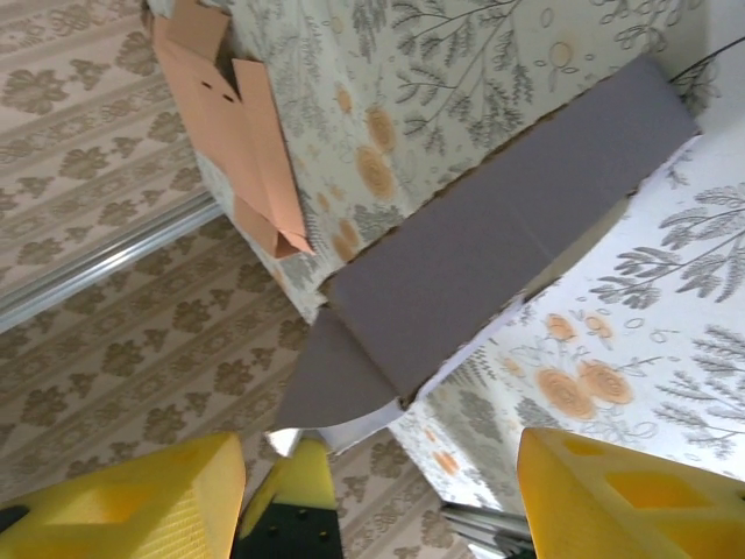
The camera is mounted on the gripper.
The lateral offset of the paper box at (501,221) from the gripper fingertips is 1.1 inches to the right.
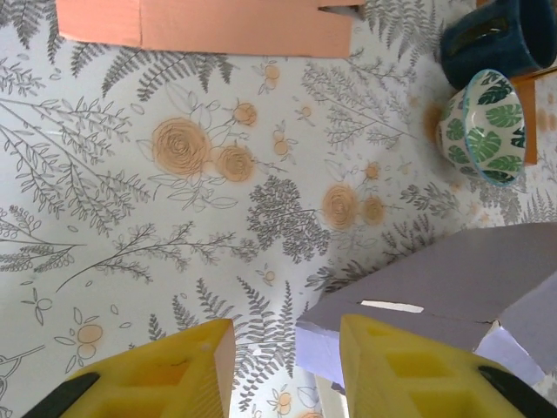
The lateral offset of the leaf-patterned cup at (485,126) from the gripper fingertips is 9.4 inches to the right.
